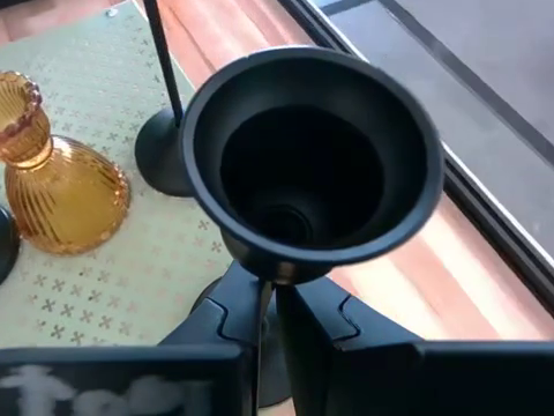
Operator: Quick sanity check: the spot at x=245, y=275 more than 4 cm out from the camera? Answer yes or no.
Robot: yes
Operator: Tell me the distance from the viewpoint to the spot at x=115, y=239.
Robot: About 21.2 cm from the camera.
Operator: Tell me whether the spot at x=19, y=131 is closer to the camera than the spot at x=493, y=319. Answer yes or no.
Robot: yes
